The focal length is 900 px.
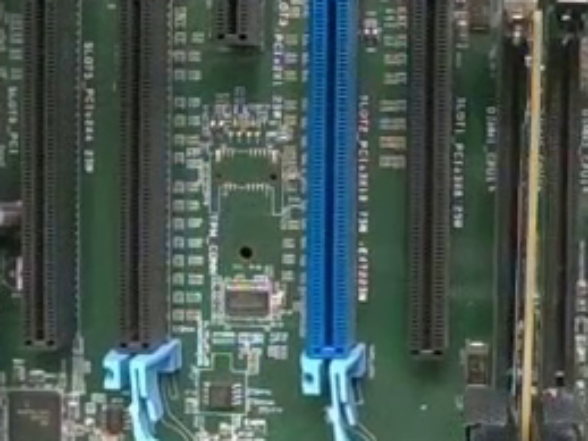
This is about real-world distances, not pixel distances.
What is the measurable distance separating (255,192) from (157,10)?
1.73 inches

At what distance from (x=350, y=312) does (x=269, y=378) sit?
0.082ft

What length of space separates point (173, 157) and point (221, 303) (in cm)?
3.4

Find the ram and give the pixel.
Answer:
(530, 251)

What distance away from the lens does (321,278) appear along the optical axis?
0.188 meters

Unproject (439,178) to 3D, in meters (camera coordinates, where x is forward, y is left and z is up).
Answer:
(0.182, -0.030, 0.009)

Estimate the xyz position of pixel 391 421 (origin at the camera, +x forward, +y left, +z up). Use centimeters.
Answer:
(20.0, -2.2, -4.4)

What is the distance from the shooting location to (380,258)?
0.197 metres

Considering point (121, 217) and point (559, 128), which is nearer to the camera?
point (559, 128)

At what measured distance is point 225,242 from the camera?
0.665ft

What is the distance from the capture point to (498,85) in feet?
0.607

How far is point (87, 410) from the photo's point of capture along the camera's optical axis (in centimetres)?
21.3

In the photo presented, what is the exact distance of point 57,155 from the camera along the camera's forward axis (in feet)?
0.662

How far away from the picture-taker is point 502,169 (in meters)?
0.186

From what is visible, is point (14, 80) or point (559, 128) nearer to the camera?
point (559, 128)

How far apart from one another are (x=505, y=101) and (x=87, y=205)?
0.309 feet

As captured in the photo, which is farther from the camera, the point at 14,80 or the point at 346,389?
the point at 14,80

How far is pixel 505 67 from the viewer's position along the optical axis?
0.600 ft
